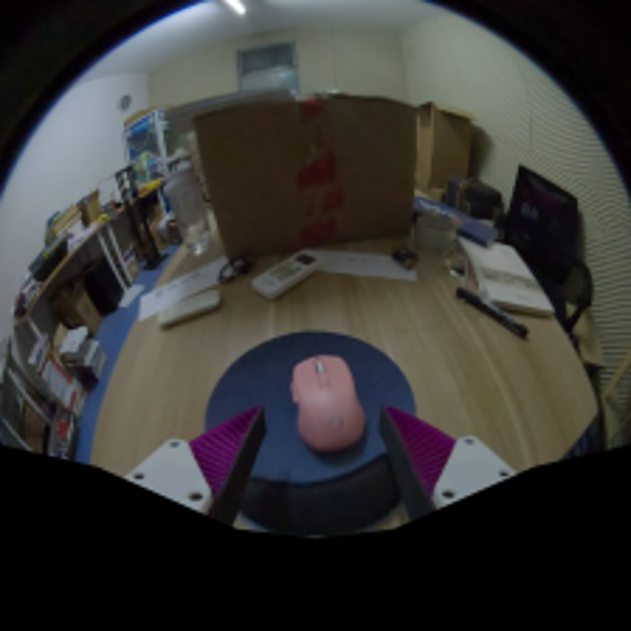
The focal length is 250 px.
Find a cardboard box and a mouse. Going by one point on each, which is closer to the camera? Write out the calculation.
Cardboard box: pixel (280, 176), depth: about 38.2 cm
Mouse: pixel (330, 418), depth: about 20.1 cm
Depths: 20.1 < 38.2
Answer: mouse
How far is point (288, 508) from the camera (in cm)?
16.5
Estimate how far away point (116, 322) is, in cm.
153.0
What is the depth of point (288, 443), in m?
0.218
